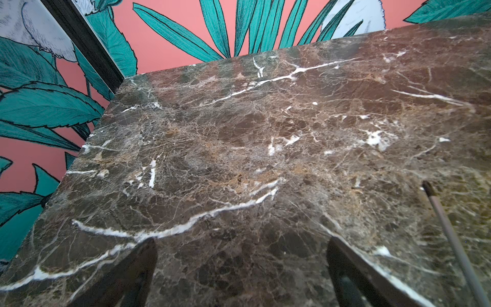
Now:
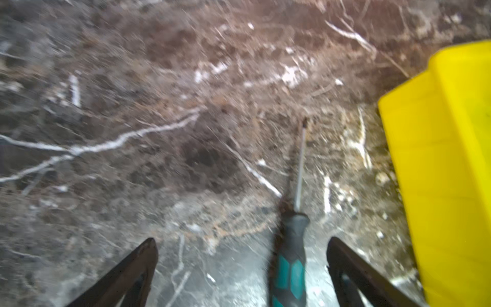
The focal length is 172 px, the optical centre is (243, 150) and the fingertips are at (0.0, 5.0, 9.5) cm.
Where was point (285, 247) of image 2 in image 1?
out of view
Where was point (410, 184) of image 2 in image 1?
out of view
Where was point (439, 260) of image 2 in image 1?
out of view
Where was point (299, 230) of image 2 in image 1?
out of view
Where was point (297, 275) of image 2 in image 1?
out of view
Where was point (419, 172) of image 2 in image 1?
out of view
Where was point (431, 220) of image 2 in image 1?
out of view
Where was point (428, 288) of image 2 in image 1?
out of view
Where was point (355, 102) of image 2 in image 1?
[485, 160]
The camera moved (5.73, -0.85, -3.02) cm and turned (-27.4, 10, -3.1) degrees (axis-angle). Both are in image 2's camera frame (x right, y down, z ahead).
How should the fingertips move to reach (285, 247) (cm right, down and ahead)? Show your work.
Match in image 1: out of view, so can't triangulate
Estimated depth: about 16.5 cm
Right of the camera: about 4.1 cm
Down from the camera: about 8.7 cm
Offset = (right, down, depth) - fingertips = (4.1, 8.7, 16.5) - (0.0, 5.0, 9.5) = (4.1, 3.7, 7.0) cm
Would the fingertips close on that exact spot? no
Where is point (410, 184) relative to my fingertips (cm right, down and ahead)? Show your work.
Match in image 1: out of view, so can't triangulate
Estimated depth: about 18.0 cm
Right of the camera: about 17.6 cm
Down from the camera: about 3.3 cm
Offset = (right, down, depth) - fingertips = (17.6, 3.3, 18.0) - (0.0, 5.0, 9.5) = (17.6, -1.7, 8.5) cm
Would the fingertips close on that exact spot? no
